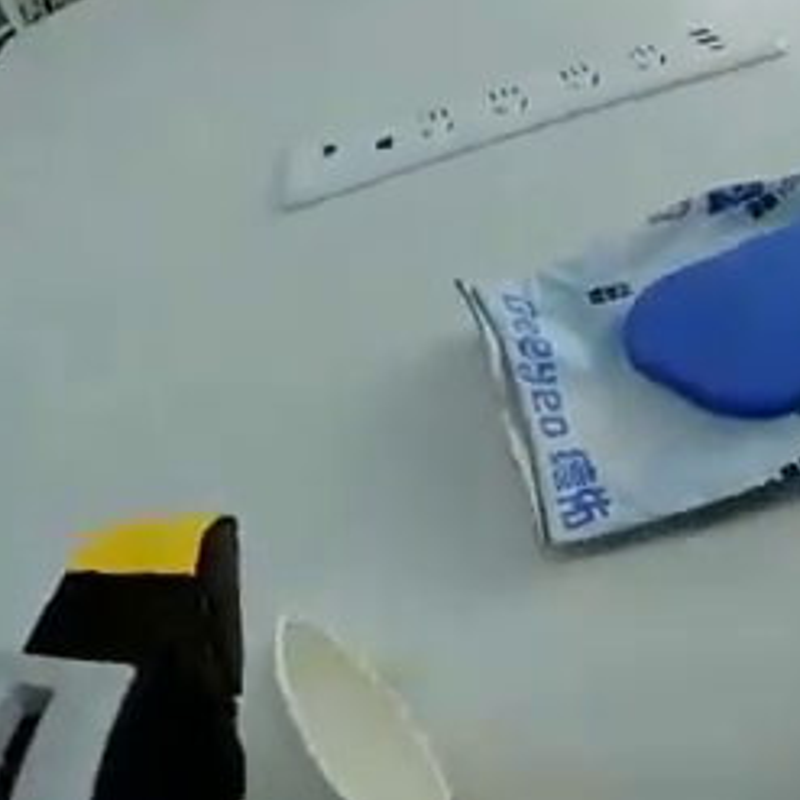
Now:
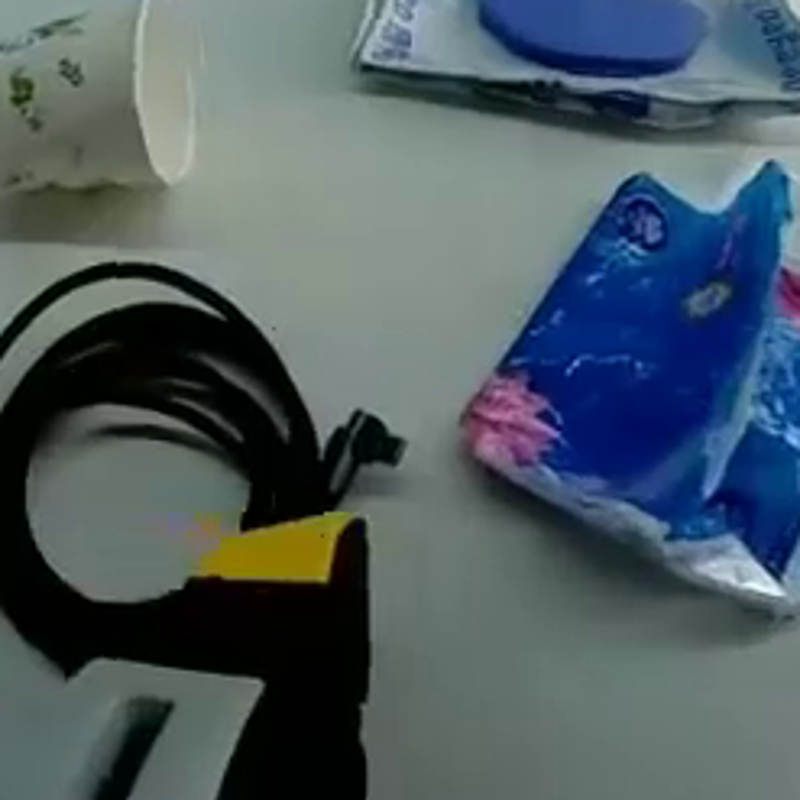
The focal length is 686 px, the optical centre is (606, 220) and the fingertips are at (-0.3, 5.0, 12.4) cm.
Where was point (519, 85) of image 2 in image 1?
[764, 487]
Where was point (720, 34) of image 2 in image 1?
out of view
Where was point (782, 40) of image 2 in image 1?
out of view
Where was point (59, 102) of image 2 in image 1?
out of view
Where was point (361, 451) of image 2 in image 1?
out of view
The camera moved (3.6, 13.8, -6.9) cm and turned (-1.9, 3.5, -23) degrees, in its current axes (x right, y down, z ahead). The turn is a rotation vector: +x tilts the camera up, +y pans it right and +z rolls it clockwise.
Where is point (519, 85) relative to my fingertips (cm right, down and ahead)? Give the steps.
In image 1: (764, 487)
Lens distortion: large, but it has little effect on this depth
Without the rotation = (764, 487) rotated by (1.9, -3.5, 23) degrees = (610, 491)
Parallax in y = 491 − 85 = 406 px
Pixels from centre = 491 − 220 = 271 px
Depth = (focal length × move down − pixels from centre × move ahead) ÷ parallax = (686 × 13.8 − 271 × (-6.9)) ÷ 406 = (9466.8 − (-1869.9)) ÷ 406 = 11336.7 ÷ 406 = 27.9 cm
Right of the camera = (x − centre x) × depth ÷ focal length = (519 − 606) × 27.9 ÷ 686 = -3.5 cm
Down from the camera = (y − centre y) × depth ÷ focal length = (85 − 220) × 27.9 ÷ 686 = -5.5 cm
Offset = (right, down, depth) − fingertips = (-3.5, -5.5, 27.9) − (-0.3, 5.0, 12.4) = (-3.2, -10.5, 15.5) cm
Would the fingertips close on that exact spot? no
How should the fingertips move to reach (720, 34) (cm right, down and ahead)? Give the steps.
In image 1: out of view, so can't triangulate
Depth by eye ≈ 33.2 cm
Right of the camera ≈ 5.7 cm
Down from the camera ≈ -9.4 cm
Offset = (right, down, depth) − fingertips = (5.7, -9.4, 33.2) − (-0.3, 5.0, 12.4) = (6.0, -14.4, 20.8) cm
Would the fingertips close on that exact spot? no
